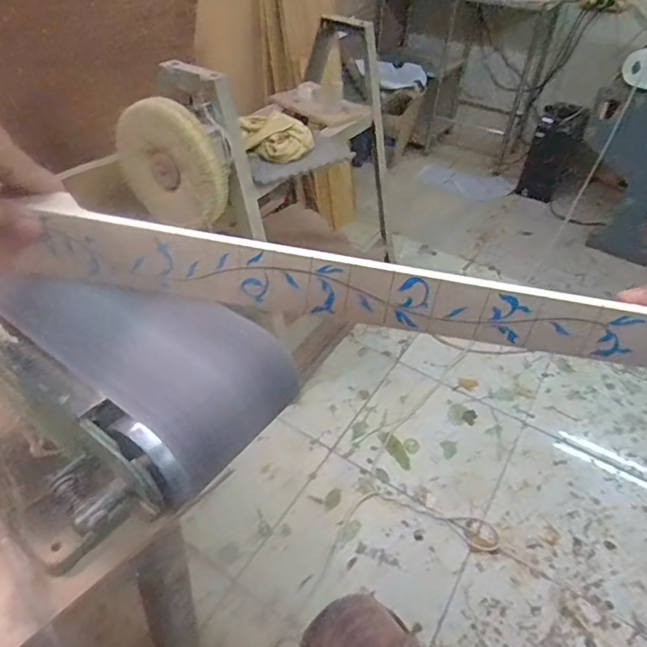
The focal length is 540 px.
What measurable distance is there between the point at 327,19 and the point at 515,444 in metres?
1.282

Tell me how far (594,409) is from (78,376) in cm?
164.1

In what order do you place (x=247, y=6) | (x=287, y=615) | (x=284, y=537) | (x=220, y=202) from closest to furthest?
(x=220, y=202) → (x=287, y=615) → (x=284, y=537) → (x=247, y=6)

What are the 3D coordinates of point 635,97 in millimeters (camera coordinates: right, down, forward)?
(1076, -782, 1858)

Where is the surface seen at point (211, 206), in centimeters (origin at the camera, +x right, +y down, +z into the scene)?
(-21.0, -22.0, 99.7)

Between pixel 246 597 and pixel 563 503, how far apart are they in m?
0.789

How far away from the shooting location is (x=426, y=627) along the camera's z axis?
1158mm

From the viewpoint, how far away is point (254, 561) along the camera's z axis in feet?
4.056

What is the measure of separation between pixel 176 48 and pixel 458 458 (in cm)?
126.1

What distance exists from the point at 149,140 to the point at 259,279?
30.23 inches

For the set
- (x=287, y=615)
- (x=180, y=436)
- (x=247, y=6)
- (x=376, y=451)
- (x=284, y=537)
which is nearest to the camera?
(x=180, y=436)

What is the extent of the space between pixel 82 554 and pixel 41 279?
0.268 meters

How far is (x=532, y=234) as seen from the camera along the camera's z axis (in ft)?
7.335

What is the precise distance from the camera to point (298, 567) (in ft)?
3.995

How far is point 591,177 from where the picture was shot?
2.170 meters

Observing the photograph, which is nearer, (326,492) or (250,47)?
(326,492)

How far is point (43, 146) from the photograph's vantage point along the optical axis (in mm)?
1135

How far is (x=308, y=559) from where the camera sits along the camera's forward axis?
123.4cm

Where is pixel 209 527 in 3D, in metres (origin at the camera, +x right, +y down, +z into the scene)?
(-0.260, 0.459, 1.263)

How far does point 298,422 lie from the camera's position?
150.4 centimetres

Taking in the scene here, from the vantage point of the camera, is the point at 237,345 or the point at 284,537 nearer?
the point at 237,345

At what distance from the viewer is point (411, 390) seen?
1.666 metres

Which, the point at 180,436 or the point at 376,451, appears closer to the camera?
the point at 180,436
